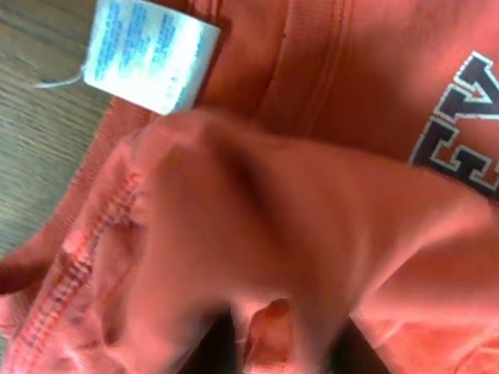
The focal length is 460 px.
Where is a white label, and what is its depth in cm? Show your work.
Location: (151, 49)
Opposite edges: (91, 35), (203, 74)
Apparent size = √((203 - 91)² + (74 - 35)²) = 119 px
True size ≈ 3.7 cm
Distance = focal length × true size / apparent size = 460 × 3.7 / 119 = 14.3 cm
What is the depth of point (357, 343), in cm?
7.2
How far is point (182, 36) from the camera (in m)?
0.14
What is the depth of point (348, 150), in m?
0.15
